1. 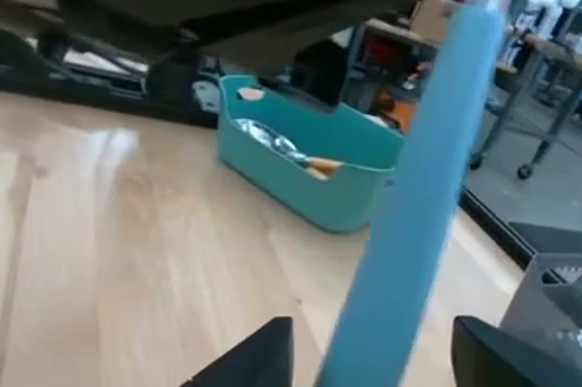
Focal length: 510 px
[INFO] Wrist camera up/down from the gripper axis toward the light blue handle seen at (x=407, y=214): Up
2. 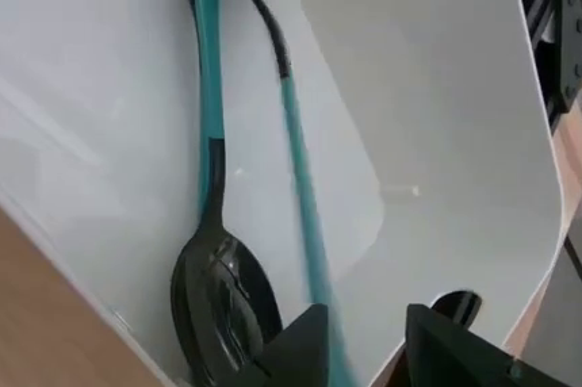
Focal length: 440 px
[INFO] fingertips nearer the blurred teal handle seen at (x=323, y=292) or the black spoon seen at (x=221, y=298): The black spoon
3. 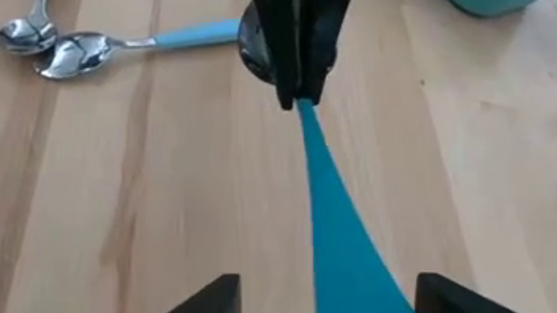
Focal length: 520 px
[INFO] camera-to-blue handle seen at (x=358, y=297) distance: 10cm
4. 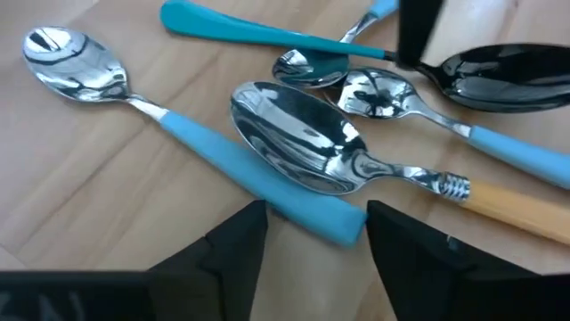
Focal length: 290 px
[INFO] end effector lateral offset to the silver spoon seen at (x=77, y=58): Left 10cm
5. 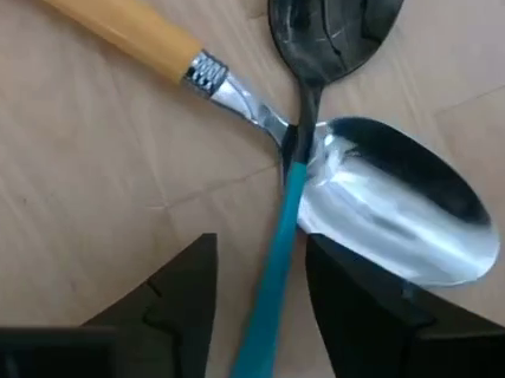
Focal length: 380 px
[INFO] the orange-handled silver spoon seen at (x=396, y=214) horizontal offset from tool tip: Right 4cm
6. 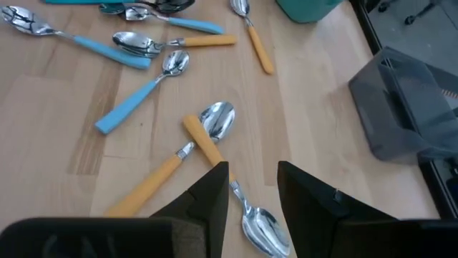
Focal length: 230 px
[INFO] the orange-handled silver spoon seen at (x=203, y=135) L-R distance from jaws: Left 4cm
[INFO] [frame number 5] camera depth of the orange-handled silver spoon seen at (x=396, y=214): 10cm
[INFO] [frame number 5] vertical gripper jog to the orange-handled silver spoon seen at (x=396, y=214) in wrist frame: Up 1cm
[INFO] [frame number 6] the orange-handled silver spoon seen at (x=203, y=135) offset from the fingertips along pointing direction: 16cm
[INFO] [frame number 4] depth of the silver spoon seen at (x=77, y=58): 12cm
